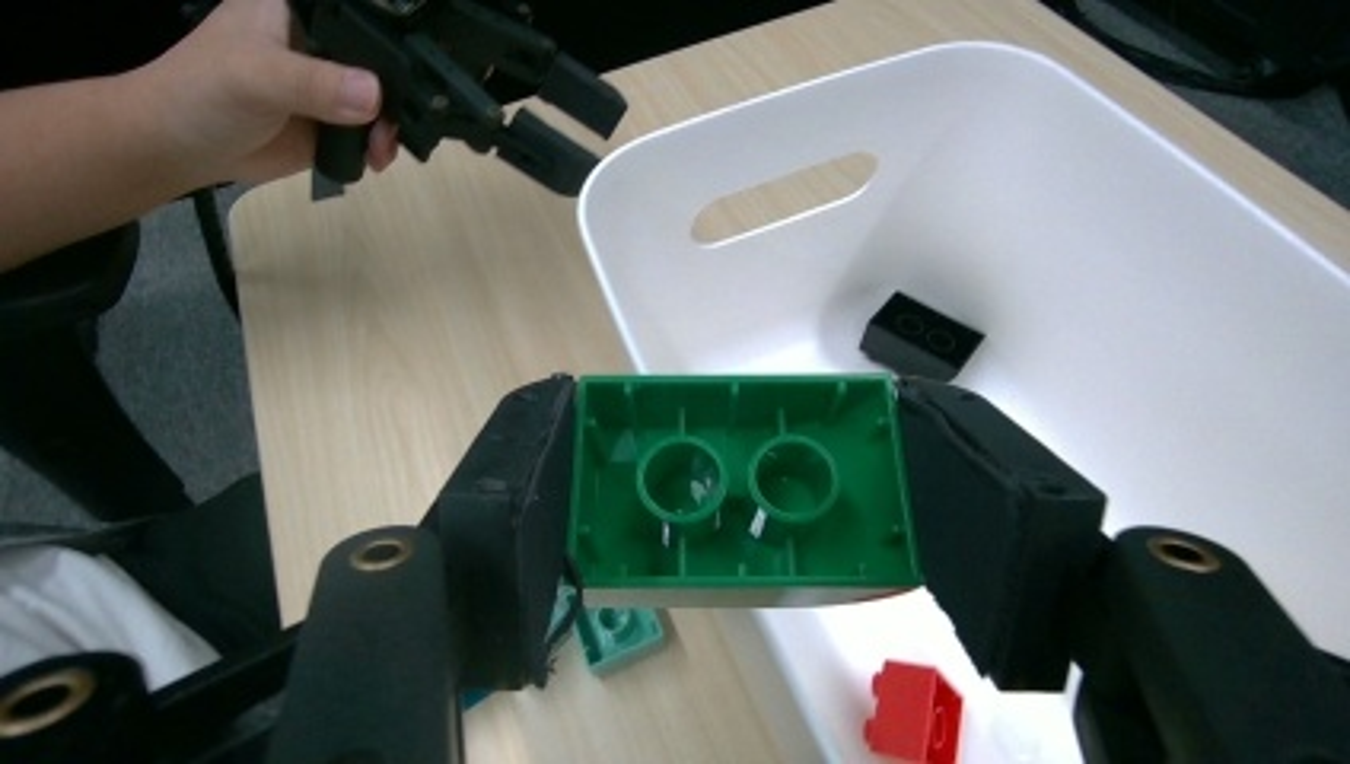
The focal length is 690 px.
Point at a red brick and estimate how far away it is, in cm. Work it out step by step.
Location: (915, 708)
Edges: (873, 707), (961, 720)
Apparent size = sqrt((961 - 873)**2 + (720 - 707)**2) = 89 px
True size ~ 3.1 cm
Depth = focal length * true size / apparent size = 690 * 3.1 / 89 = 24.0 cm
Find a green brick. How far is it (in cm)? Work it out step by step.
Location: (733, 479)
Edges: (741, 378), (743, 604)
Apparent size = sqrt((743 - 741)**2 + (604 - 378)**2) = 226 px
True size ~ 3.1 cm
Depth = focal length * true size / apparent size = 690 * 3.1 / 226 = 9.5 cm
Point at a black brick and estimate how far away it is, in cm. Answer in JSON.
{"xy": [921, 335], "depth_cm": 32.4}
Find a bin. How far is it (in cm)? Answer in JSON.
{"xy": [1115, 240], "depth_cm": 24.1}
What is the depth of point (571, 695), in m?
0.277
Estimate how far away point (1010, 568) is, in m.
0.072
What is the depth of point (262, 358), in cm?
37.8
